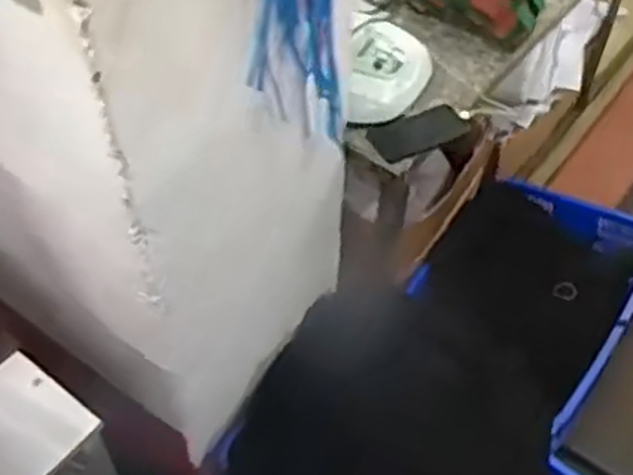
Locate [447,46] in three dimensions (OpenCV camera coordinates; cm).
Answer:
(24.1, -35.1, 154.6)

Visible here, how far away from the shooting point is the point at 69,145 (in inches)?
47.77

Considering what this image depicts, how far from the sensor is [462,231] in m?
1.904

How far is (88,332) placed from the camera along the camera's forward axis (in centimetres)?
140.5

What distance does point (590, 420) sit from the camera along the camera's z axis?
1.940 metres

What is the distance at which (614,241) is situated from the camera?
72.95 inches

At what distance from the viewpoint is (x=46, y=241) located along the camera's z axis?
4.284 ft

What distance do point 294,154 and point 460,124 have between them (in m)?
0.342

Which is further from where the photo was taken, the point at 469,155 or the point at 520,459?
the point at 469,155

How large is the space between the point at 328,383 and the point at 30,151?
0.709 metres

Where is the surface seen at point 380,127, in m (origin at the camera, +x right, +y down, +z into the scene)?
(0.108, -0.187, 1.419)

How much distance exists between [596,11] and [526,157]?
38.6 cm

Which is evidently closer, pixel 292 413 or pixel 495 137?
pixel 292 413

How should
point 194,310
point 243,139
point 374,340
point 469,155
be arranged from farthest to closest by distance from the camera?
point 469,155 > point 374,340 > point 194,310 > point 243,139

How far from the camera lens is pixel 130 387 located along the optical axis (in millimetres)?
1447

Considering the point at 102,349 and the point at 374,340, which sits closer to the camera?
the point at 102,349

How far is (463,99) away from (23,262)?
812mm

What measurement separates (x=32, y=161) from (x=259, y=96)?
0.386 metres

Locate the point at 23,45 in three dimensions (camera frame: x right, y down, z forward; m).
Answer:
(-0.384, -0.251, 1.077)

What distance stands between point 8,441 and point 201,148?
1.488 feet

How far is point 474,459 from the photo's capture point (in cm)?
147.4

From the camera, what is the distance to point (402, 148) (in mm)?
1402

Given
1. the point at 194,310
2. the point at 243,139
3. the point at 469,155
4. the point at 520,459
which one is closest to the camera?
the point at 243,139
